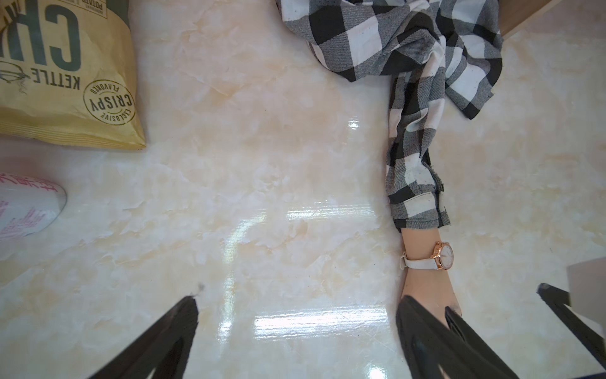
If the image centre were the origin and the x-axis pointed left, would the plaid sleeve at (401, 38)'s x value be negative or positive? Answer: negative
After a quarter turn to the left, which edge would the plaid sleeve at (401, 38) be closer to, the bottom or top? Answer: top
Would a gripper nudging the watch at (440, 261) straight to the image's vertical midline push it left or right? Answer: left
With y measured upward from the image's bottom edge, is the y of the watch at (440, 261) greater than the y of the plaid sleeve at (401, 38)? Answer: no
